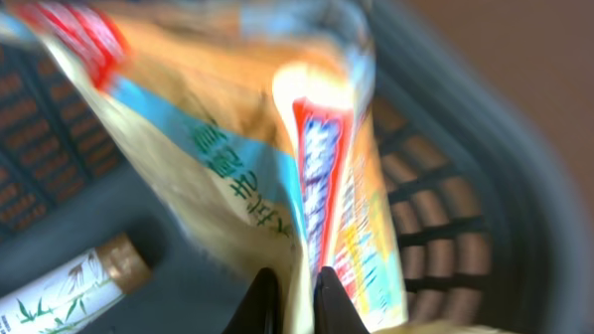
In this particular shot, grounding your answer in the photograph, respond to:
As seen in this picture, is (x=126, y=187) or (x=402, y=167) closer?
(x=402, y=167)

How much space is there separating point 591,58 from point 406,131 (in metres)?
0.260

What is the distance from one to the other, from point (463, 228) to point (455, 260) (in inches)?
0.82

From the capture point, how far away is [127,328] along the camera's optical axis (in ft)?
0.927

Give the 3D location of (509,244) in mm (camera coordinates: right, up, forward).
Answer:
(113, -41, 172)

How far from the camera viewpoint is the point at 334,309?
6.8 cm

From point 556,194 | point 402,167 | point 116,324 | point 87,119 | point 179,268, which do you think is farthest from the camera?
point 179,268

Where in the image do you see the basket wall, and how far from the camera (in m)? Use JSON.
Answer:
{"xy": [439, 211], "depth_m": 0.211}

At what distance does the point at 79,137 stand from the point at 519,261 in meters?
0.314

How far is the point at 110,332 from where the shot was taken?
27.7cm

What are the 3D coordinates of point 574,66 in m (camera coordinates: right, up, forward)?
(0.281, 0.102, 0.330)

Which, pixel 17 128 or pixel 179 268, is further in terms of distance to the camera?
pixel 179 268

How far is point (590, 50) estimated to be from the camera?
31.6 cm

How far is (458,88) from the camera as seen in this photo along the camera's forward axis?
0.178 metres

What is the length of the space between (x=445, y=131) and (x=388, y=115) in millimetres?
36

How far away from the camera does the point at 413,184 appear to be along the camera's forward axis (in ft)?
0.729

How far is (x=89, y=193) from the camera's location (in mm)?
307

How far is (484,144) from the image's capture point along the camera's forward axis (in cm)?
17.9
